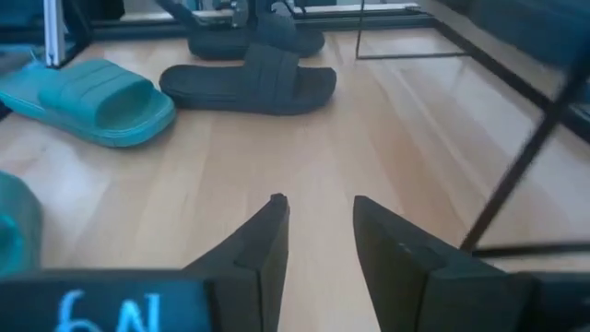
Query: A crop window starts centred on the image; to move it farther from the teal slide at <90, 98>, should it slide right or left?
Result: right
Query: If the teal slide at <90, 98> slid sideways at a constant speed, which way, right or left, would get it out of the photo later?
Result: right
